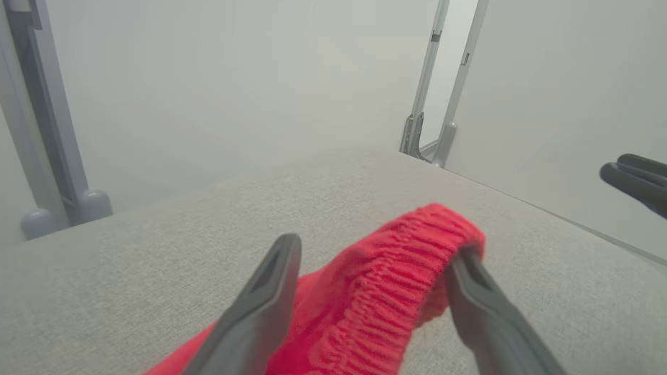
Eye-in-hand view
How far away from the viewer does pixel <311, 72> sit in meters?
0.811m
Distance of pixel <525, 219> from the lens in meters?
0.410m
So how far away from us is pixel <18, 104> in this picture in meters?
0.477m
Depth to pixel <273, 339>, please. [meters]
0.080m
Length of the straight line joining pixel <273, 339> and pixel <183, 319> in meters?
0.169m
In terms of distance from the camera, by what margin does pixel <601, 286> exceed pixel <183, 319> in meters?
0.086m
